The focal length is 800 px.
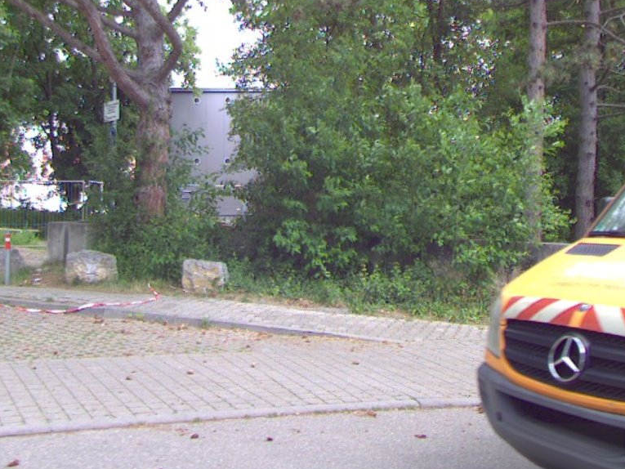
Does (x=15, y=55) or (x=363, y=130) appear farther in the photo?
(x=15, y=55)

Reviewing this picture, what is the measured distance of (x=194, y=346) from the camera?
8495 mm

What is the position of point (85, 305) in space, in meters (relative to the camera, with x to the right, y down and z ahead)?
(-3.09, 0.92, 10.72)

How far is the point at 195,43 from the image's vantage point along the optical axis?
131 ft

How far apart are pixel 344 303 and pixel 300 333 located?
2022 mm

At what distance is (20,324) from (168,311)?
1964 mm

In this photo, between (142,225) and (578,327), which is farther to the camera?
(142,225)

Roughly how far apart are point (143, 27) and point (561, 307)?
1135 cm

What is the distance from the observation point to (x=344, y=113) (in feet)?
44.1

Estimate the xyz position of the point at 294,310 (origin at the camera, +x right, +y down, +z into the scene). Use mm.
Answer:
(-264, 952, 10648)

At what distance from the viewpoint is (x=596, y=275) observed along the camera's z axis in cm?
442

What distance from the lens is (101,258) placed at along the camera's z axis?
42.5ft

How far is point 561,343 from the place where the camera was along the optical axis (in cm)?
432

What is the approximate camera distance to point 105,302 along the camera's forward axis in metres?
10.6

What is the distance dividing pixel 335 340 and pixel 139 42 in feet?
24.0

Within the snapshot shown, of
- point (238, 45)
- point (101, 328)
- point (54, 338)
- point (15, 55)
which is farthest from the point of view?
point (15, 55)

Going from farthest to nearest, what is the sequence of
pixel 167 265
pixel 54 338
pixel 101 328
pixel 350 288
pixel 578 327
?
pixel 167 265
pixel 350 288
pixel 101 328
pixel 54 338
pixel 578 327

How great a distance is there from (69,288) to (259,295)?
275 cm

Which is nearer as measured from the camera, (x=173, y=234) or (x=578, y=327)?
(x=578, y=327)

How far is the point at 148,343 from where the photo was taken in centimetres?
863

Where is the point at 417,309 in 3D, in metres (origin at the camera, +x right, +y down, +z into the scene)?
(1.40, 0.98, 11.22)

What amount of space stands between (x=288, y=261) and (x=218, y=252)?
53.8 inches

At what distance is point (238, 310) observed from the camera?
10.5 meters
